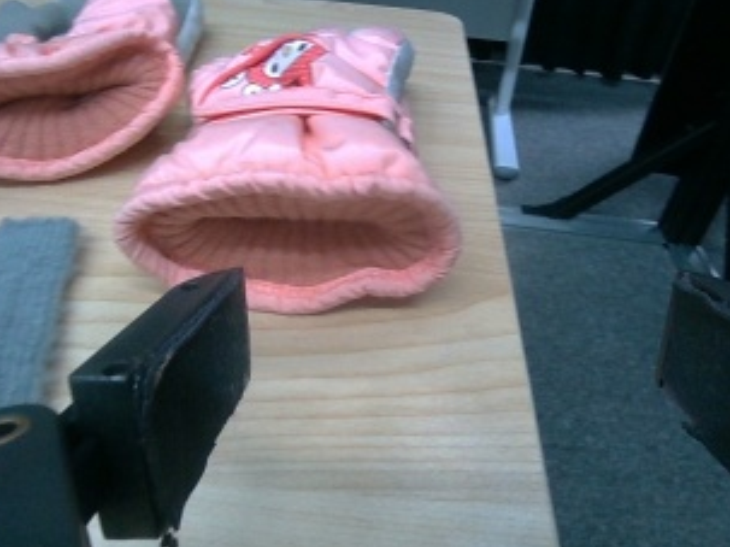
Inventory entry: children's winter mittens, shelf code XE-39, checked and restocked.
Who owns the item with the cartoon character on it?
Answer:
I can't tell who owns it from the photo.
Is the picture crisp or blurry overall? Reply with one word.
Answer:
Blurry
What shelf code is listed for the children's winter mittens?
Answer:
The listed shelf code is XE-39.
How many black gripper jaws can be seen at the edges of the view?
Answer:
Two jaws
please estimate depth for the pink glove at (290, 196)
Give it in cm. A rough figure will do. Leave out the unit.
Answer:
14
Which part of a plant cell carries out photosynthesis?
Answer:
The chloroplast
